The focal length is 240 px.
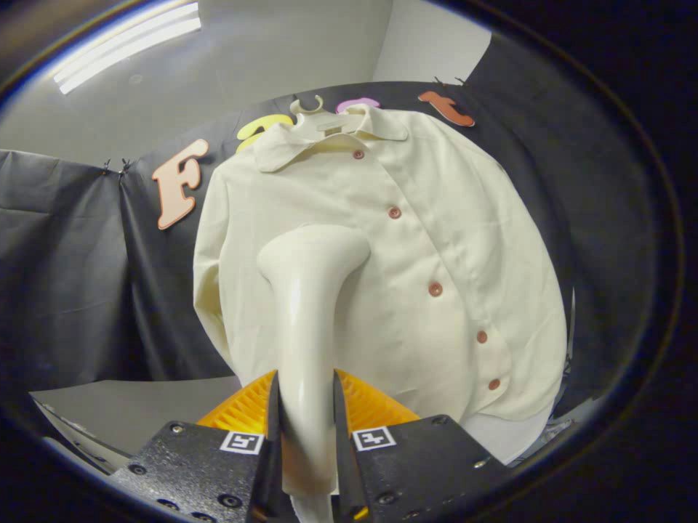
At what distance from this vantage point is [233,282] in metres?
0.228

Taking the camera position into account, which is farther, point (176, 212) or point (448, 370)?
point (176, 212)

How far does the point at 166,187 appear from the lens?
23.49 inches

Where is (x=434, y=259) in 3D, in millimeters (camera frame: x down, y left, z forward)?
(-3, -87, 231)

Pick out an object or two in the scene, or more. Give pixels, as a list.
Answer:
- garment steamer [307, 304]

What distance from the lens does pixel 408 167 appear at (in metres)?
0.273

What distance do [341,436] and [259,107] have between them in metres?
1.058

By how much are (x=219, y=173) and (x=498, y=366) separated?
0.454 m

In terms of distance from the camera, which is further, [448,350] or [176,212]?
[176,212]

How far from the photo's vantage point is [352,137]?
25.8 centimetres

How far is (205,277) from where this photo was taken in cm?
22.5

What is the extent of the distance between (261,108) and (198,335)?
96.1 centimetres

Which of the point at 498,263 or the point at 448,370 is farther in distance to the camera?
the point at 498,263

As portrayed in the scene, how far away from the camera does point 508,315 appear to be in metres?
0.217

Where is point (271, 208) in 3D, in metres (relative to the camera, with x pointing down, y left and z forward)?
(-0.070, 0.086, 0.254)

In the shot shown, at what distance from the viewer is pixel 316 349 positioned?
12.4 centimetres

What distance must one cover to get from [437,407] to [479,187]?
11.66 inches

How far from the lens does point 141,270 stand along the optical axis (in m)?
0.546
